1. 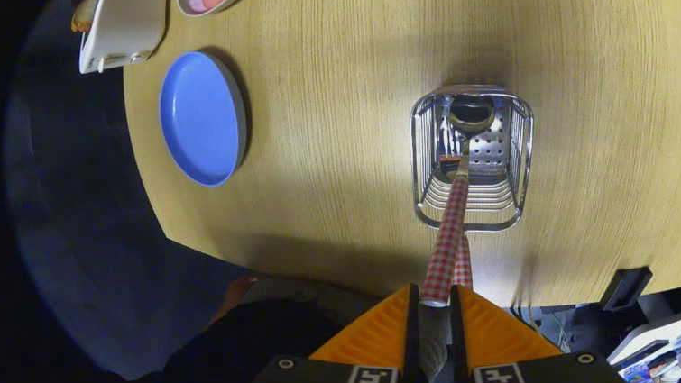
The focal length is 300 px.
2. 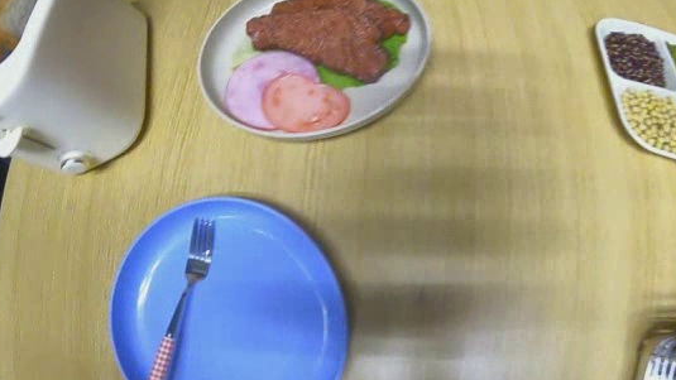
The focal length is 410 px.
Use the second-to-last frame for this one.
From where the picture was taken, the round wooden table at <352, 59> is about 26.7cm away.
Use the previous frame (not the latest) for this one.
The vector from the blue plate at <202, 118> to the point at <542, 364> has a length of 46.7cm.
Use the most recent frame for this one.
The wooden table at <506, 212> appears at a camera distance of 28.5cm.
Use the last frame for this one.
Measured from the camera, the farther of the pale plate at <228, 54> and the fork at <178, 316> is the pale plate.
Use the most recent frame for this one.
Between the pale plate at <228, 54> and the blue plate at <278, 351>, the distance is 31.3cm.
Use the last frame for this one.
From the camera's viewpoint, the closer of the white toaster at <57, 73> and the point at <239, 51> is the white toaster at <57, 73>.
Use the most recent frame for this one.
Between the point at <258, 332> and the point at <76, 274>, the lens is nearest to the point at <258, 332>.
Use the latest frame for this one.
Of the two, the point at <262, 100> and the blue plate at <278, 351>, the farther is the point at <262, 100>.
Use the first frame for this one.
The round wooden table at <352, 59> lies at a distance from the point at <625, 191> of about 32.3cm.
